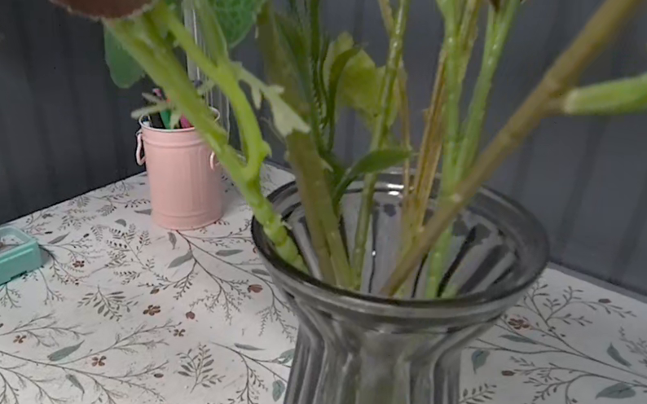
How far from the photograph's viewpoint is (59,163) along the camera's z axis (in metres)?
0.749

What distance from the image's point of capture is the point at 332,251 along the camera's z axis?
0.667 feet

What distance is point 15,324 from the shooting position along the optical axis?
474 mm

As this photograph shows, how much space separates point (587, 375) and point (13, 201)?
69.2 cm

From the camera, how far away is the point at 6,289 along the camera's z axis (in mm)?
524

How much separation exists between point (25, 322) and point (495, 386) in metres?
0.422

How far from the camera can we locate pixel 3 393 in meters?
0.394

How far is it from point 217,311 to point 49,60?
426 mm

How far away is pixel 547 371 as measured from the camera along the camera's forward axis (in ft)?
1.545

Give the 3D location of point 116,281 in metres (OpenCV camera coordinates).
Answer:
(-0.221, 0.077, 0.548)

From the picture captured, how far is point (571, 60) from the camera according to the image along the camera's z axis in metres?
0.100

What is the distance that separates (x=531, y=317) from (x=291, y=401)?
37.4cm

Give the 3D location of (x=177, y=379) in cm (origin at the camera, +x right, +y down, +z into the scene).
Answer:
(-12.2, 13.6, 42.6)

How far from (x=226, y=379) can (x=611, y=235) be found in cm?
42.6

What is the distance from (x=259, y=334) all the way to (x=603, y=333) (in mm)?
300

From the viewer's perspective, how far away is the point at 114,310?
505 millimetres

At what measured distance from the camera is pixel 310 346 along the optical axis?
0.206m

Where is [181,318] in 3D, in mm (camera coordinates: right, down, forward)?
(-137, 103, 498)
